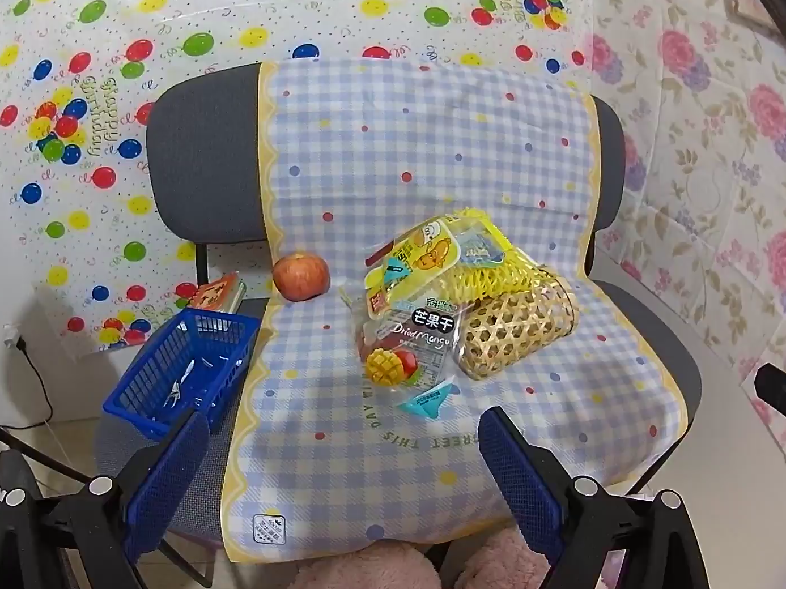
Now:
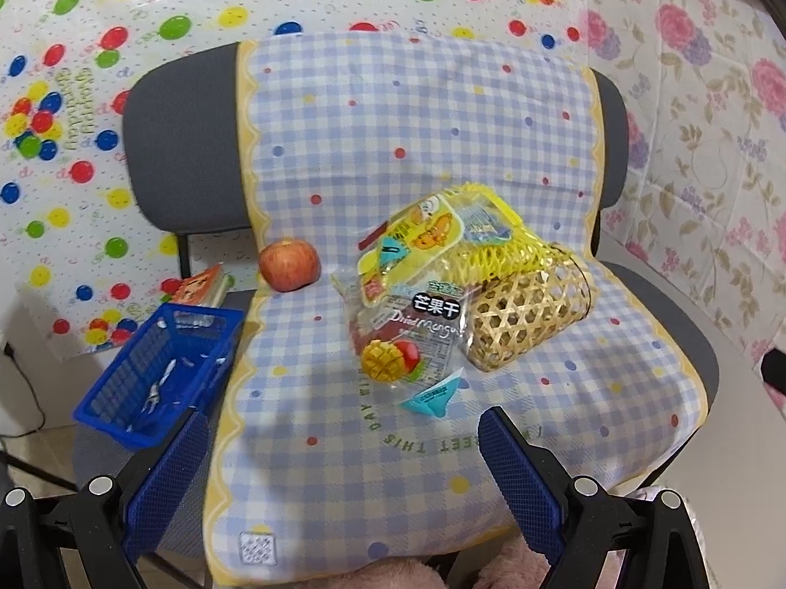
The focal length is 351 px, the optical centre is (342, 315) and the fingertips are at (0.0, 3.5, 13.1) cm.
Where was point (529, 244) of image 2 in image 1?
[519, 267]
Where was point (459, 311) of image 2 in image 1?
[453, 325]
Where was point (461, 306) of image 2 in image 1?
[455, 321]
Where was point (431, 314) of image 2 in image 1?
[428, 327]
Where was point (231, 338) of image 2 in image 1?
[249, 343]
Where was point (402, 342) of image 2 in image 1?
[401, 351]
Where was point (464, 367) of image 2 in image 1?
[456, 375]
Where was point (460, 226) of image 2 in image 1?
[457, 250]
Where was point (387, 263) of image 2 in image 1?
[391, 280]
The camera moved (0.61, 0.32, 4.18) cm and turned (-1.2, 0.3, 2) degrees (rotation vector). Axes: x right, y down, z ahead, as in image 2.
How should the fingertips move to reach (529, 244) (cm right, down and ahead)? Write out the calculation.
In image 1: (519, 267)
Lens distortion: too large to triangulate
Estimated depth ≈ 29.6 cm
Right of the camera ≈ 17.9 cm
Down from the camera ≈ -6.8 cm
From the fingertips = (right, down, depth) − fingertips = (17.9, -6.8, 29.6) − (0.0, 3.5, 13.1) = (17.9, -10.3, 16.5) cm
Between the fingers? no
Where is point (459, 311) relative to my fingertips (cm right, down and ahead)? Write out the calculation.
In image 1: (453, 325)
Lens distortion: small
With the camera's turn undone = (453, 325) rotated by (1.2, -0.3, -2) degrees = (451, 314)
Disparity in x = 451 − 459 = -8 px, too small to triangulate
Estimated depth ≈ 28.1 cm
Right of the camera ≈ 9.8 cm
Down from the camera ≈ -0.4 cm
From the fingertips = (right, down, depth) − fingertips = (9.8, -0.4, 28.1) − (0.0, 3.5, 13.1) = (9.8, -3.9, 15.0) cm
Between the fingers? no
